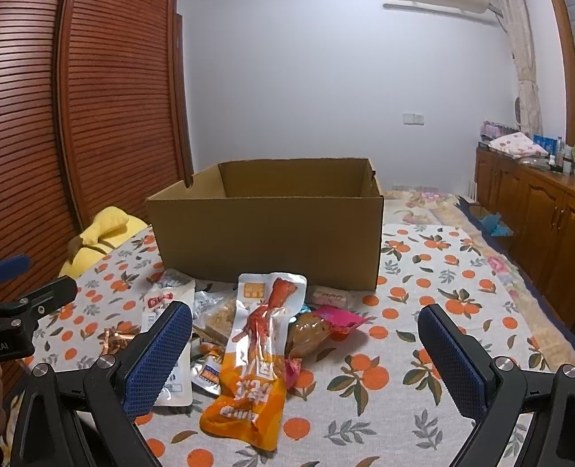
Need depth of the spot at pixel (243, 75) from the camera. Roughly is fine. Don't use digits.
two hundred one centimetres
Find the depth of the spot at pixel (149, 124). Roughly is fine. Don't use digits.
one hundred ten centimetres
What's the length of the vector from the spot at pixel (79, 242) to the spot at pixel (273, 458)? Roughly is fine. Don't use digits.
seventy-three centimetres
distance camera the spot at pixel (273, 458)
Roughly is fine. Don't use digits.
fifteen centimetres
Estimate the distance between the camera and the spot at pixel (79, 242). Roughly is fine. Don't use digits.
sixty centimetres
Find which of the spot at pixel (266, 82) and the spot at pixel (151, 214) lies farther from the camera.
the spot at pixel (266, 82)
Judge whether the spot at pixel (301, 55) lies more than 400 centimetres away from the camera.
no
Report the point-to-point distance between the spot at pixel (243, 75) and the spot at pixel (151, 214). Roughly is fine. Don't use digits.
two hundred twelve centimetres
